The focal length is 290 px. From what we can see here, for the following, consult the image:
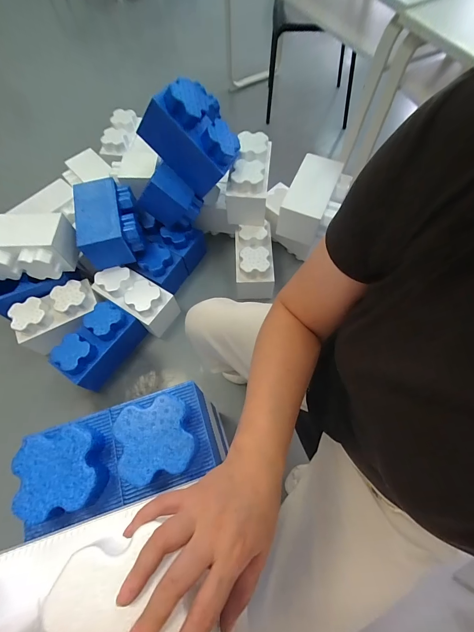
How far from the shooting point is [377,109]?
947 millimetres

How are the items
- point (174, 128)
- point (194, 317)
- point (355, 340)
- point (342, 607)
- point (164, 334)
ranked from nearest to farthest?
point (355, 340) → point (342, 607) → point (194, 317) → point (174, 128) → point (164, 334)

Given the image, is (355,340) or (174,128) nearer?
(355,340)

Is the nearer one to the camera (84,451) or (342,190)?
(84,451)

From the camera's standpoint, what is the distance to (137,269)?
1.11 m

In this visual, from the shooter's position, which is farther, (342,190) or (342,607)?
(342,190)

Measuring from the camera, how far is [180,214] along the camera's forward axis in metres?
1.08

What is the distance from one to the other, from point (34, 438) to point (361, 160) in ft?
4.05

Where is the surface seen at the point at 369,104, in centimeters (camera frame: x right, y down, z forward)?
(45.4, -72.7, 98.1)

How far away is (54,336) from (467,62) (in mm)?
1739

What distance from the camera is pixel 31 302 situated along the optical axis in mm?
1027

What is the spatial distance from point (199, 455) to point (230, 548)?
25.5cm

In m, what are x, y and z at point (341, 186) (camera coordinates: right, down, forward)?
(0.377, -0.467, 1.033)

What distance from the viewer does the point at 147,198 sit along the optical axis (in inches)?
40.02

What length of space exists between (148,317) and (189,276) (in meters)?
0.30

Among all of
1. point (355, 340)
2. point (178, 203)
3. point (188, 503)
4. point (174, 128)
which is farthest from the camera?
point (178, 203)

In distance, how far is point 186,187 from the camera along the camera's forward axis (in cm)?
105.2

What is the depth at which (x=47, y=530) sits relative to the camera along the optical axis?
0.42 m

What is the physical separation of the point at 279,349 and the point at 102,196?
3.202 ft

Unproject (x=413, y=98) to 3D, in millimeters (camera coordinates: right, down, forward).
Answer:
(586, -721, 949)

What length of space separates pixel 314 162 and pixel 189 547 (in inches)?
46.61

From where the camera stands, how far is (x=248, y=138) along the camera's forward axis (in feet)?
3.44

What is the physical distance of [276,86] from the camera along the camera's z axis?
1.68 meters
